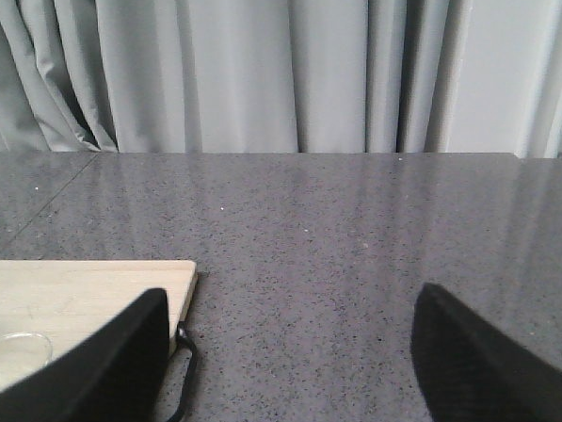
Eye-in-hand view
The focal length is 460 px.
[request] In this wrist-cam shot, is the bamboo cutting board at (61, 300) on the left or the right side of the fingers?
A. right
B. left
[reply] B
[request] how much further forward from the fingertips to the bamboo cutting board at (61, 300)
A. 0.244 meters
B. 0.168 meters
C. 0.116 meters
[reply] A
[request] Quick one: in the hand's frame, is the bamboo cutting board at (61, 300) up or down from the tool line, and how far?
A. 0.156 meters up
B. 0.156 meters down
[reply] B
